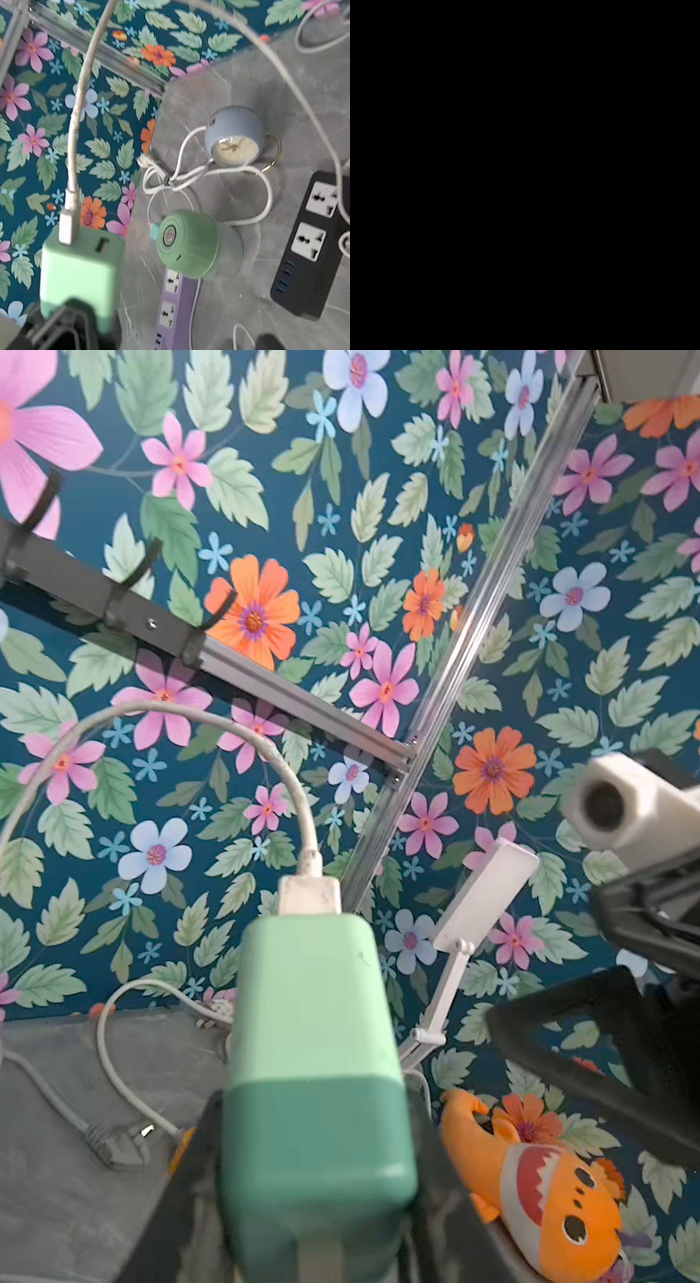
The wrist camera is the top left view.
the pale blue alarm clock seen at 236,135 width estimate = 82 millimeters
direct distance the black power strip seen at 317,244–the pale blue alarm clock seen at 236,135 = 164 millimeters
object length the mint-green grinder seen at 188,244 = 125 millimeters
